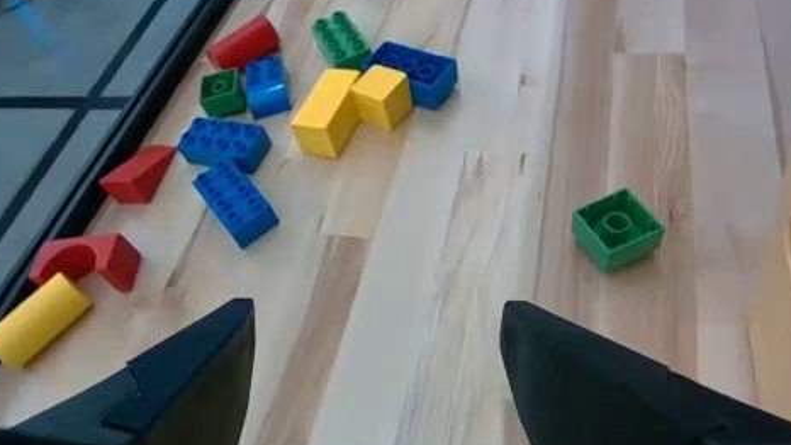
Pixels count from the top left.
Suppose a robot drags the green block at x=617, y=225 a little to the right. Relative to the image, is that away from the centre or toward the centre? away from the centre
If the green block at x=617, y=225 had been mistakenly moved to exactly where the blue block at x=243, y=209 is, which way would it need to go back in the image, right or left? right
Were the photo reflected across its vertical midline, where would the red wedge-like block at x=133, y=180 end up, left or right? right
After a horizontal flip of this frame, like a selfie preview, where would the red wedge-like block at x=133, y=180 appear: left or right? right
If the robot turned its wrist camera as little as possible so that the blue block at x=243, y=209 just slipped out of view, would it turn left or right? right
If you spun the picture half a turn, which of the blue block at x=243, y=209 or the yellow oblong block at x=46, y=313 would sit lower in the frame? the blue block
